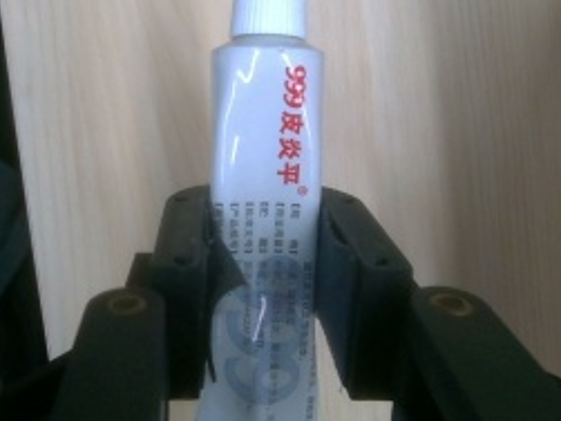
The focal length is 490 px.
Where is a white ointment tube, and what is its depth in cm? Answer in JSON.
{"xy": [267, 148], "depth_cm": 9.0}
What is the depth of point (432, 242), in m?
0.156
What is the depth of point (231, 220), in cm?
9.2
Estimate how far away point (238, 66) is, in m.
0.088
